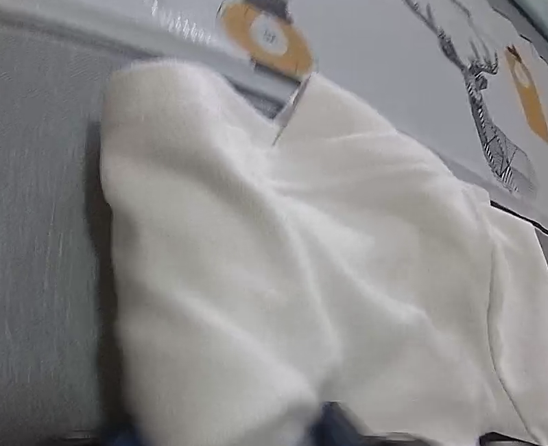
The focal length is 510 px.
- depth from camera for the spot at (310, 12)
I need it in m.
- approximately 0.305 m
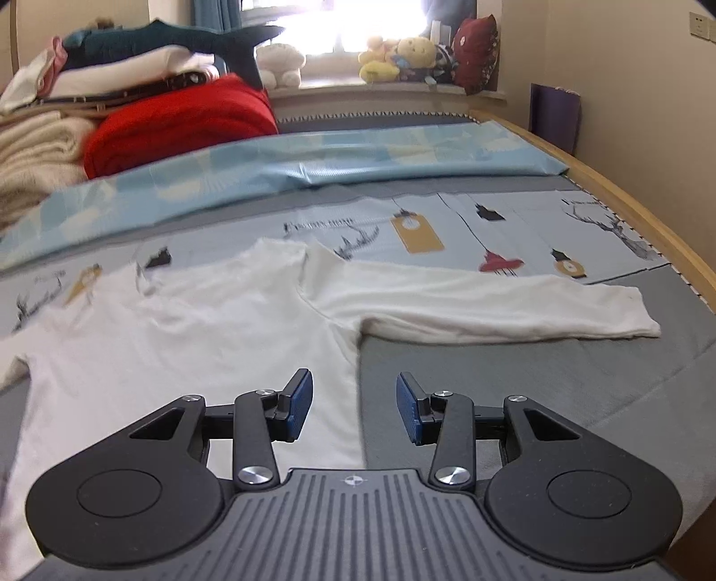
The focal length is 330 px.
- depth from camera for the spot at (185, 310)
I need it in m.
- approximately 0.420 m
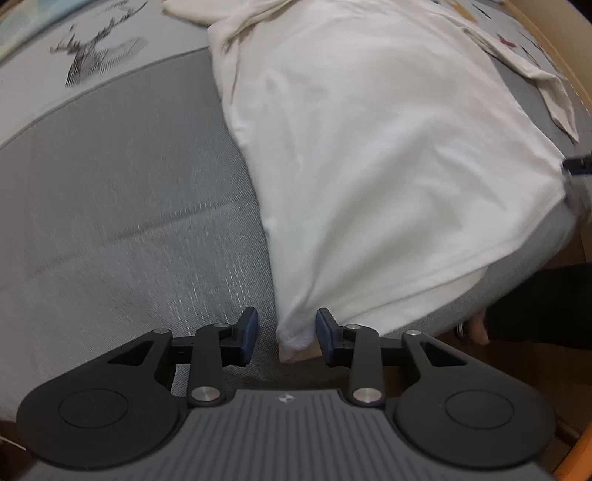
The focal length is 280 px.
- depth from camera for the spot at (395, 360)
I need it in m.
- approximately 0.089 m
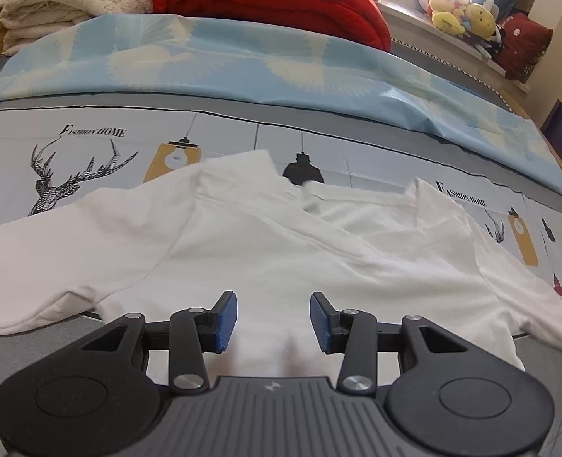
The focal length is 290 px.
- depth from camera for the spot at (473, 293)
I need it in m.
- approximately 0.306 m
